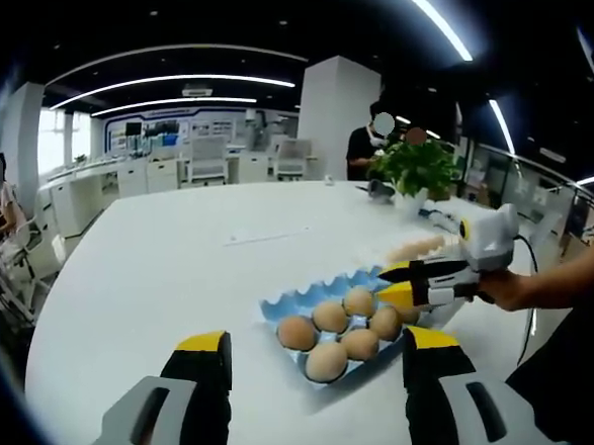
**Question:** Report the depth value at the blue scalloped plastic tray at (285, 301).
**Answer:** Maybe 282 mm.

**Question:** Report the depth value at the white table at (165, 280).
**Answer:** Maybe 324 mm.

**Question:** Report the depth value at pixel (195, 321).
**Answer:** Maybe 255 mm.

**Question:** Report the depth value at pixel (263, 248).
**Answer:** Maybe 467 mm.

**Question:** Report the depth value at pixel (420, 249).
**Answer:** Maybe 423 mm.

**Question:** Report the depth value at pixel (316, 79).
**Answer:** Maybe 3169 mm.

